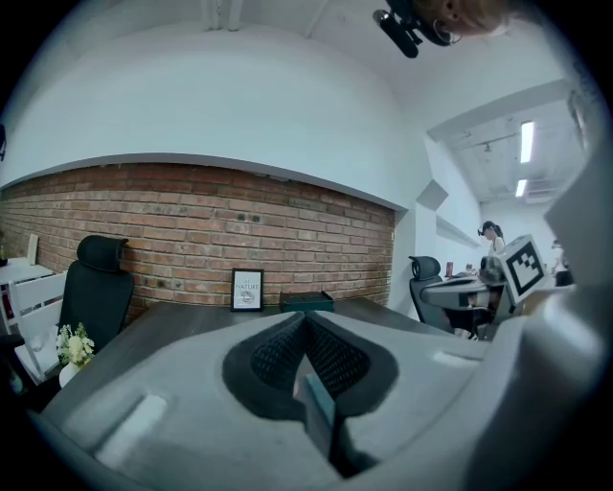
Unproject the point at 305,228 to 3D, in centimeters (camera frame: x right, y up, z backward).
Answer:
(0.0, 7.5, -78.9)

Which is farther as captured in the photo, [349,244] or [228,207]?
[349,244]

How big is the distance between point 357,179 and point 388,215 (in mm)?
493

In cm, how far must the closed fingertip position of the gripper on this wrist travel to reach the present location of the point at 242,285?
62.6

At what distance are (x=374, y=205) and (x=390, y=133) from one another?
62.7cm

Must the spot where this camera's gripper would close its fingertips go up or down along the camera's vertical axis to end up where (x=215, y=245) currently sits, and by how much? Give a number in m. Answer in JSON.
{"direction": "up", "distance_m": 0.041}

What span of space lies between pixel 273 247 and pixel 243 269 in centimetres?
18.2

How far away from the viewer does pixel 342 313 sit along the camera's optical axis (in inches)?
26.74

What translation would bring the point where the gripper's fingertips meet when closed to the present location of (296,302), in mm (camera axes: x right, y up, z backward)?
(-46, -215, -504)

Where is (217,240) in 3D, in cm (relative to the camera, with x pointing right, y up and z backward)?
(-41.1, 1.0, -62.5)

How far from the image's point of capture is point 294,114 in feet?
1.990

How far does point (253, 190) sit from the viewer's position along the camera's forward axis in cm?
68.3

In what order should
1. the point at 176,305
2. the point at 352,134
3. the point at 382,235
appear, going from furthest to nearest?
the point at 382,235
the point at 352,134
the point at 176,305

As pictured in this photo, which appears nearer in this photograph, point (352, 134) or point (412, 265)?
point (352, 134)

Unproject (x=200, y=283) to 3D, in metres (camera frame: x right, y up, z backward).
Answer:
(-0.497, -0.196, -0.590)

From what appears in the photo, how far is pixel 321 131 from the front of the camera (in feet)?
2.181

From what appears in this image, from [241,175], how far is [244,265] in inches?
17.60

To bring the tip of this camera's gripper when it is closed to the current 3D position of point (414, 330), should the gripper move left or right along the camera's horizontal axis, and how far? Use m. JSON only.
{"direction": "right", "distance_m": 0.461}

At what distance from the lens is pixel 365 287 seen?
0.960 m

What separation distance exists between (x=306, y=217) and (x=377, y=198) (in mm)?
476

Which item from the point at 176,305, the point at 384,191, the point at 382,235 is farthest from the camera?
the point at 382,235

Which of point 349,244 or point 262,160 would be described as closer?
point 262,160

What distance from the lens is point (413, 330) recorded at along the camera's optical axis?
18.90 inches

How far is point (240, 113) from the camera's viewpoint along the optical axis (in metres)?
0.510

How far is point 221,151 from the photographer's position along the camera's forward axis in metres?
0.496

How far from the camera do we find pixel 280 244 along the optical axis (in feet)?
2.421

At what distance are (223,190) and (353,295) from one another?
3.273 feet
